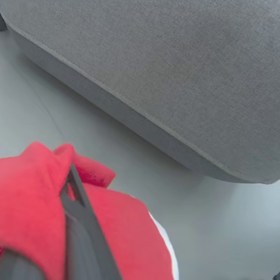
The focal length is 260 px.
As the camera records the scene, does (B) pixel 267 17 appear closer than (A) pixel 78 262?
No

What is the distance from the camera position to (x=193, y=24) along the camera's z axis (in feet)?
1.027

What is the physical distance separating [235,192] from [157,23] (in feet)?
1.228

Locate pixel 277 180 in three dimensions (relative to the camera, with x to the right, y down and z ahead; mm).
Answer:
(183, 56, 409)

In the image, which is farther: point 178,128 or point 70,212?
point 178,128

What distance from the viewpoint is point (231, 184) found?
1.862ft

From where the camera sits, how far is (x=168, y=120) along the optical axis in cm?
40.3

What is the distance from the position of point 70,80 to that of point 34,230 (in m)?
0.420

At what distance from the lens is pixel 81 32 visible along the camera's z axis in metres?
0.366

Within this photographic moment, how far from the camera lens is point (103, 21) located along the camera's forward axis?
0.343 metres

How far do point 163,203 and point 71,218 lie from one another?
42.7 centimetres

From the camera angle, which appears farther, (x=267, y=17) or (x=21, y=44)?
(x=21, y=44)

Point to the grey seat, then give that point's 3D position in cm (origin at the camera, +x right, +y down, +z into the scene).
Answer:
[198, 64], at (6.6, -8.9, 33.5)

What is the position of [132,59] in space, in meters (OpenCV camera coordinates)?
(-0.010, -0.109, 0.363)

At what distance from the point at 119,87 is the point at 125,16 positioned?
0.103m

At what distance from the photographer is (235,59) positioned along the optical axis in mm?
319

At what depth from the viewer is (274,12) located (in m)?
0.293

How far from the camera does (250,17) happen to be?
29.7 cm
